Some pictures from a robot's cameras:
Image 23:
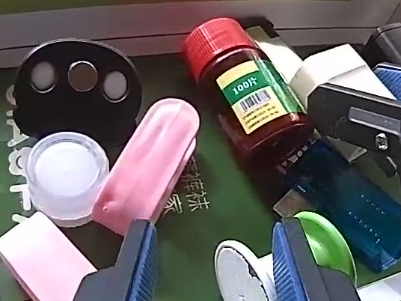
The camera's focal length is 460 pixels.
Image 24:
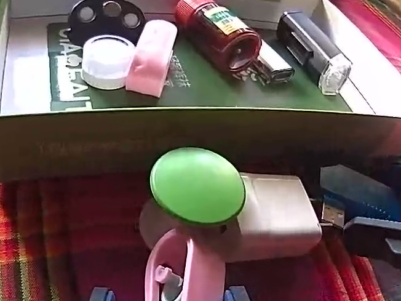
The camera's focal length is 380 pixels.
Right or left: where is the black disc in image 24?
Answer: left
